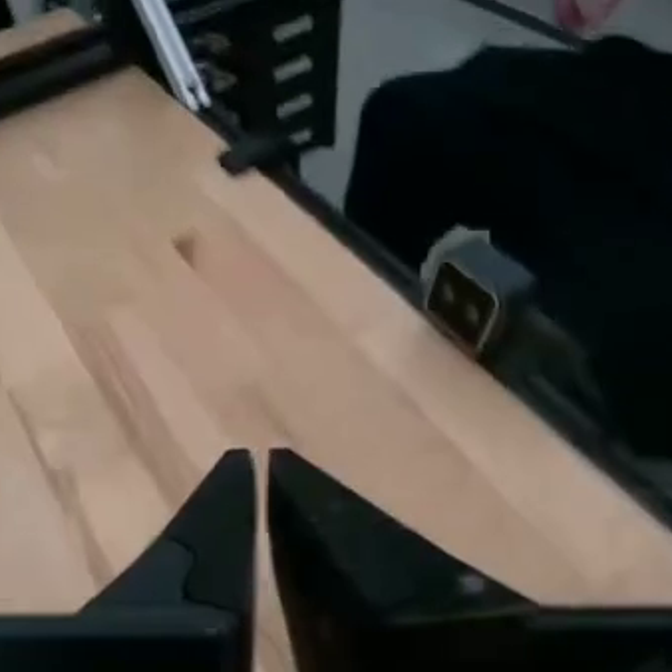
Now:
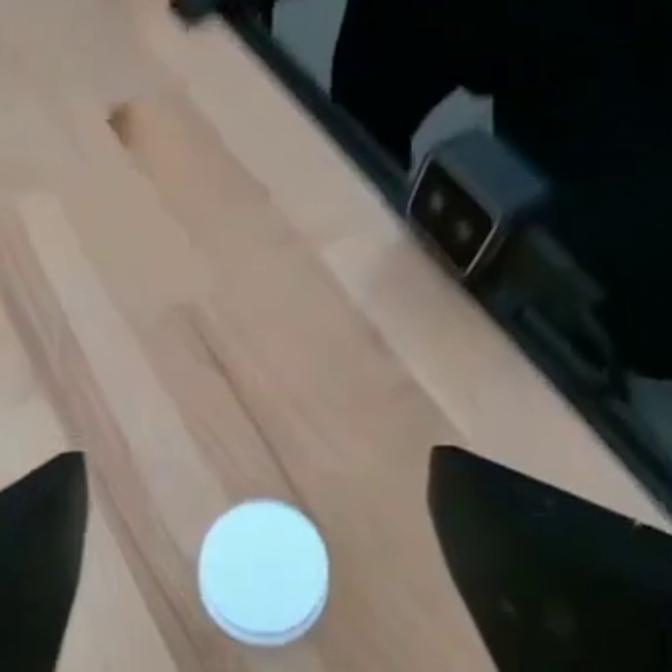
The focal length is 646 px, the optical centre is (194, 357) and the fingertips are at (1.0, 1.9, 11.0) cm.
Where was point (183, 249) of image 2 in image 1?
[245, 342]
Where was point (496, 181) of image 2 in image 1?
[494, 273]
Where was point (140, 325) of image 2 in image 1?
[213, 402]
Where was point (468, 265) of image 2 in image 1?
[479, 342]
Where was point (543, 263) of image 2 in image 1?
[539, 334]
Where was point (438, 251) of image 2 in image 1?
[454, 335]
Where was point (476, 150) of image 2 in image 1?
[476, 253]
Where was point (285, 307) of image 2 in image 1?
[332, 383]
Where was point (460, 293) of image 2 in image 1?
[476, 368]
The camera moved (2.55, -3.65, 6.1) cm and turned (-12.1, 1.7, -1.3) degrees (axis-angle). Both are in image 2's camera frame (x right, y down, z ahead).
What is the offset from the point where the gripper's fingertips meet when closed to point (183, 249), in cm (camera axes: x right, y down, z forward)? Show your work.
Match in image 1: (245, 342)
Lens distortion: small
With the camera's turn undone = (245, 342) rotated by (12.1, -1.7, 1.3) degrees = (229, 204)
Parallax in x = 229 - 183 = 46 px
Pixels from centre = 229 - 194 = 35 px
Depth = (focal length * move right - pixels from centre * move ahead) / parallax = (646 * 2.55 - 35 * 6.1) / 46 = (1647.3 - 213.5) / 46 = 1433.8 / 46 = 31.2 cm
Right of the camera = (x - centre x) * depth / focal length = (183 - 194) * 31.2 / 646 = -0.5 cm
Down from the camera = (y - centre y) * depth / focal length = (249 - 357) * 31.2 / 646 = -5.2 cm
From the fingertips = (right, down, depth) - fingertips = (-0.5, -5.2, 31.2) - (1.0, 1.9, 11.0) = (-1.5, -7.1, 20.2) cm
If I closed now, would that point be between the fingertips? no
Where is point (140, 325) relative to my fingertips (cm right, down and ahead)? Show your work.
Match in image 1: (213, 402)
Lens distortion: small
With the camera's turn undone = (213, 402) rotated by (12.1, -1.7, 1.3) degrees = (194, 265)
Parallax in y = 265 - 325 = -60 px
Pixels from centre = 265 - 357 = -92 px
Depth = (focal length * move down - pixels from centre * move ahead) / parallax = (646 * (-3.65) - (-92) * 6.1) / (-60) = (-2357.9 - (-561.2)) / (-60) = -1796.7 / (-60) = 29.9 cm
Right of the camera = (x - centre x) * depth / focal length = (140 - 194) * 29.9 / 646 = -2.5 cm
Down from the camera = (y - centre y) * depth / focal length = (325 - 357) * 29.9 / 646 = -1.5 cm
From the fingertips = (right, down, depth) - fingertips = (-2.5, -1.5, 29.9) - (1.0, 1.9, 11.0) = (-3.5, -3.4, 18.9) cm
If I closed now, would that point be between the fingertips? no
